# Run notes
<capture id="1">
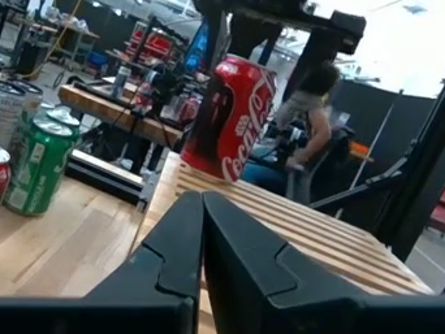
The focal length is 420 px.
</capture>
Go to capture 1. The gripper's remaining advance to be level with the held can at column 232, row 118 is 30.6 cm.
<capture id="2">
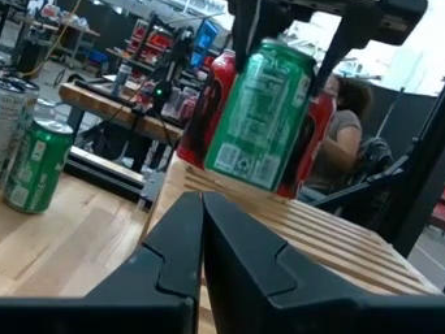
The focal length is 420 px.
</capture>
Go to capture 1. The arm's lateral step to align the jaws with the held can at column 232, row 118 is 5.5 cm right.
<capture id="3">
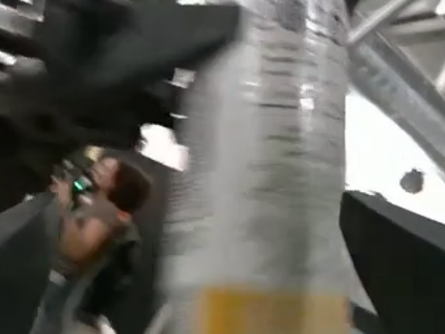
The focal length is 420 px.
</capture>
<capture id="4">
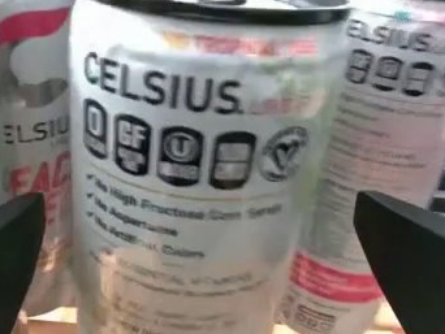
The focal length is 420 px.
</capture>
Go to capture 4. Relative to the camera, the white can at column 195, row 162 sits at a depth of 8.5 cm.
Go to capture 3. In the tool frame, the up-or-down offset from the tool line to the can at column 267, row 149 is 0.9 cm up.
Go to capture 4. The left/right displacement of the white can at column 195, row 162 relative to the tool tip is 0.4 cm left.
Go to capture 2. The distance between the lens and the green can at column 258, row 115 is 35.0 cm.
